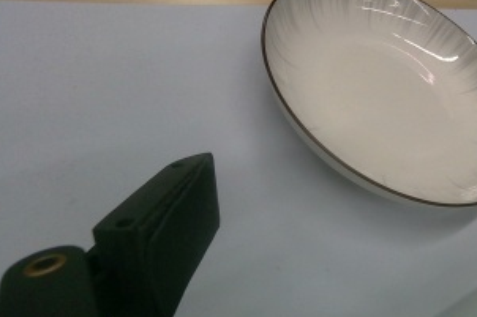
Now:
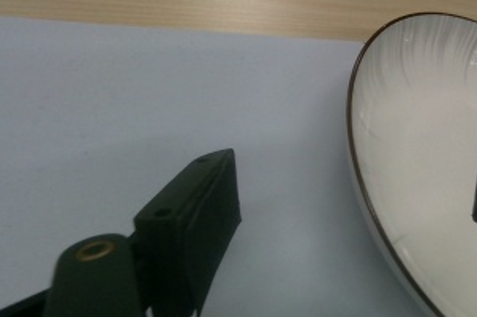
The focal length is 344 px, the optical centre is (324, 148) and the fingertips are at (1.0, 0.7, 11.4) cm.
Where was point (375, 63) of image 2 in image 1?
[288, 17]
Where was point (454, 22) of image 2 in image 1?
out of view
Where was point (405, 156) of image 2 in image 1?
[324, 86]
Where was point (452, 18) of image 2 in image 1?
out of view
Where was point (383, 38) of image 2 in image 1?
out of view
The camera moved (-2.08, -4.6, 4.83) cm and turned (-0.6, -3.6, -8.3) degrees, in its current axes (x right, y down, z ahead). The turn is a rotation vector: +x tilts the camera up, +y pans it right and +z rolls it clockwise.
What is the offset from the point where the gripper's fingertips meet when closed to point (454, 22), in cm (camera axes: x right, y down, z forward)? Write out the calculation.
Match in image 1: out of view, so can't triangulate
Depth ≈ 19.4 cm
Right of the camera = (x - centre x) · depth / focal length = (454 - 324) · 19.4 / 344 = 7.3 cm
Down from the camera = (y - centre y) · depth / focal length = (22 - 148) · 19.4 / 344 = -7.1 cm
Offset = (right, down, depth) - fingertips = (7.3, -7.1, 19.4) - (1.0, 0.7, 11.4) = (6.3, -7.8, 8.0) cm
Between the fingers? no
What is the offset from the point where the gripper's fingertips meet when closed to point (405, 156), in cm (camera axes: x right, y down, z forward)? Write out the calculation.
Match in image 1: (324, 86)
Lens distortion: small
Without the rotation = (324, 86) rotated by (0.6, 3.6, 8.3) degrees = (355, 84)
Parallax in y = 84 - 156 = -72 px
Pixels from centre = 84 - 148 = -64 px
Depth = (focal length · move down - pixels from centre · move ahead) / parallax = (344 · (-4.6) - (-64) · 4.83) / (-72) = (-1582.4 - (-309.12)) / (-72) = -1273.28 / (-72) = 17.7 cm
Right of the camera = (x - centre x) · depth / focal length = (405 - 324) · 17.7 / 344 = 4.2 cm
Down from the camera = (y - centre y) · depth / focal length = (156 - 148) · 17.7 / 344 = 0.4 cm
Offset = (right, down, depth) - fingertips = (4.2, 0.4, 17.7) - (1.0, 0.7, 11.4) = (3.2, -0.3, 6.3) cm
Between the fingers? no
